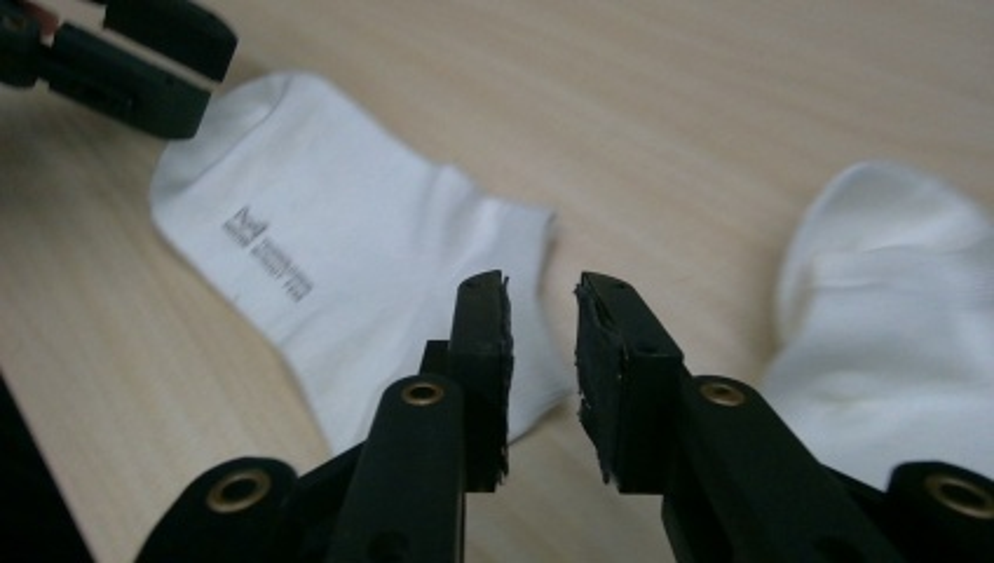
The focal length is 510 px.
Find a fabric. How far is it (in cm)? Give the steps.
Pixel: (336, 231)
Edge pixels: (272, 342), (471, 186)
Apparent size = sqrt((471 - 272)**2 + (342 - 186)**2) = 253 px
True size ~ 8.0 cm
Depth = focal length * true size / apparent size = 510 * 8.0 / 253 = 16.1 cm
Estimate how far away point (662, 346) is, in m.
0.074
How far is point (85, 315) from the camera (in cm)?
16.4
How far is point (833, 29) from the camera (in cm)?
20.0
